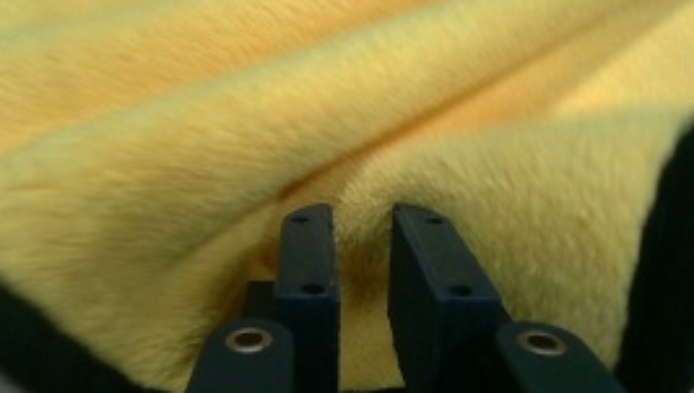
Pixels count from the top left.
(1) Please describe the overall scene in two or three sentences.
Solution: Two dark gripper fingers extend from the bottom of the view towards a soft, yellow piece of fabric. The fabric fills most of the scene and lies in loose folds, with black areas at the lower left and along the right side.
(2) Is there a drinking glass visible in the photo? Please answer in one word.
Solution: No
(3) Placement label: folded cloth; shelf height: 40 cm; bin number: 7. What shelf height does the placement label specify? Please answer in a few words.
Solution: 40 cm
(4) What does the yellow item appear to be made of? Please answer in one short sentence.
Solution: It appears to be made of a soft, plush fabric.
(5) From the camera, how far is point column 328, row 376, in cm? Leave out the unit.
Solution: 7.8
